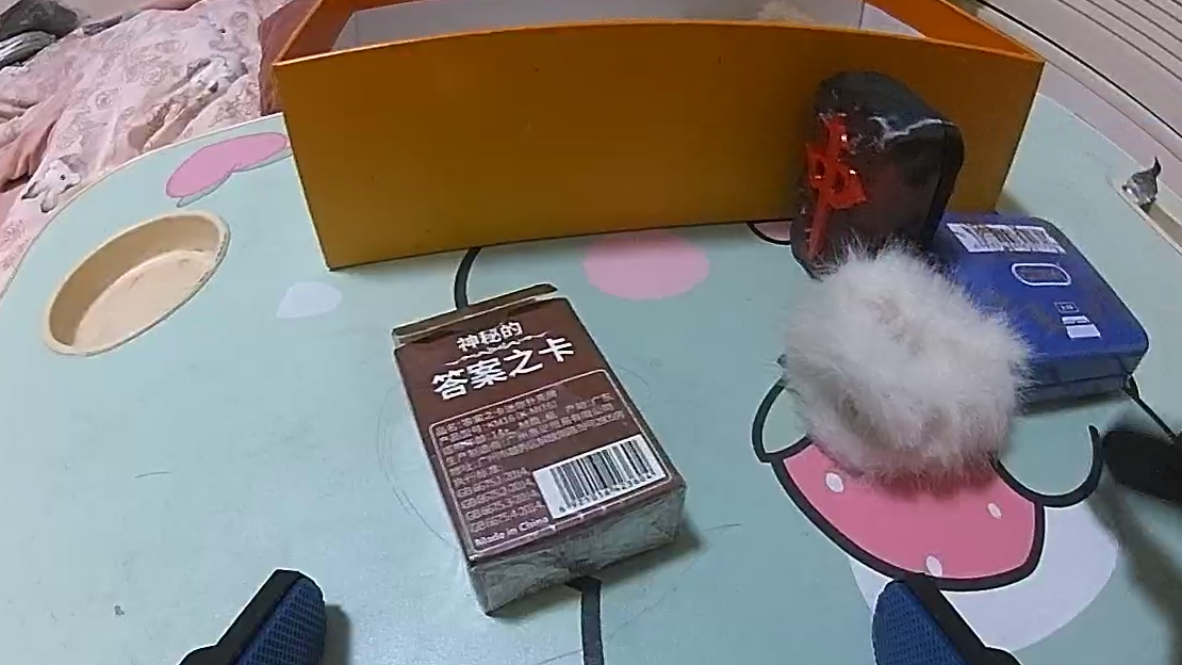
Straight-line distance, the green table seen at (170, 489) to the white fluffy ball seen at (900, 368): 6.6 inches.
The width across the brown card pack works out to 1.5 inches.
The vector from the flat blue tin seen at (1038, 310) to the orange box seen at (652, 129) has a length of 4.6 inches.
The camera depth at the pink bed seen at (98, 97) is 19.1 inches.
